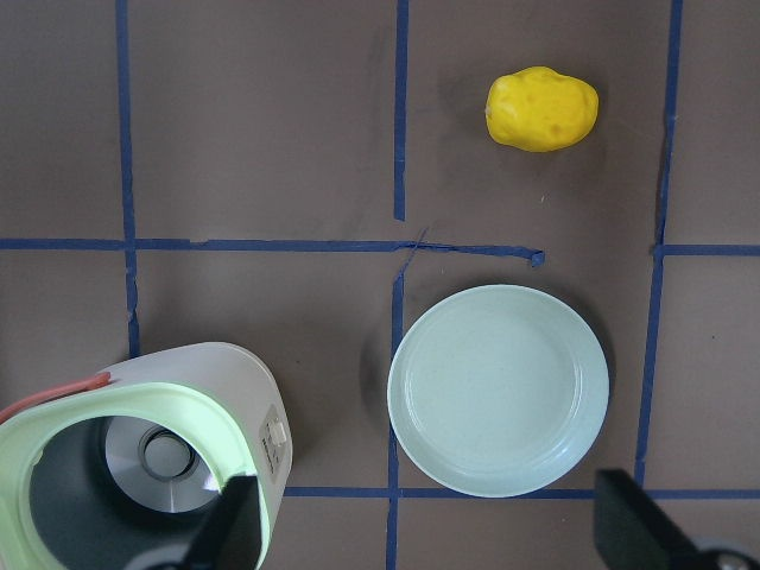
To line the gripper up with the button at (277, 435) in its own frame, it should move 9.8 centimetres left and 8.8 centimetres down.
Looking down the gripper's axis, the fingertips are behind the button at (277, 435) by 27.5 centimetres.
